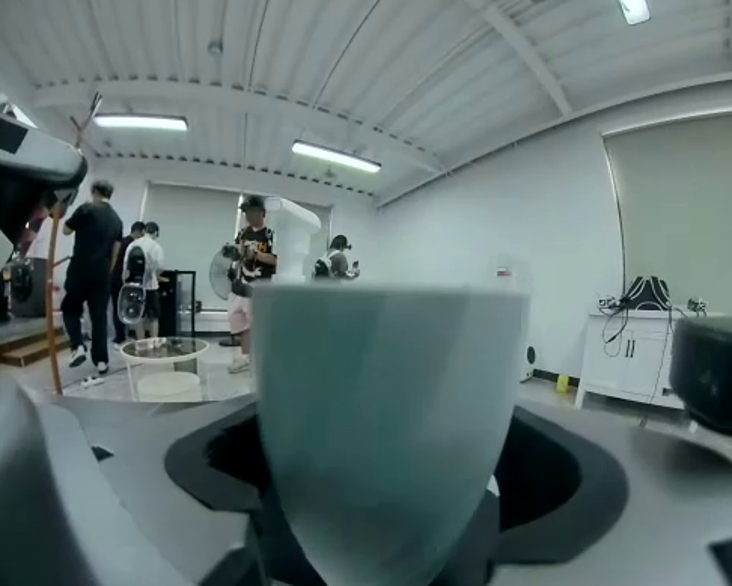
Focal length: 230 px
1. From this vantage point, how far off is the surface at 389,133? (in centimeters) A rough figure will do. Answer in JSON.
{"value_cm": 287}
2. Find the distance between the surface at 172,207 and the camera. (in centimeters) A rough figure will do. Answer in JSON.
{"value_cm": 371}
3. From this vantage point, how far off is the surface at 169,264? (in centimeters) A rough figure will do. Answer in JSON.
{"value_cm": 382}
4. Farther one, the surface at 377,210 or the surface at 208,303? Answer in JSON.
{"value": "surface at 377,210"}
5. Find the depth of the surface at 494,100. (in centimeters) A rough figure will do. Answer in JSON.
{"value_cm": 192}
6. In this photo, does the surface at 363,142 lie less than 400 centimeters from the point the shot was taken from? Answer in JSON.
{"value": true}
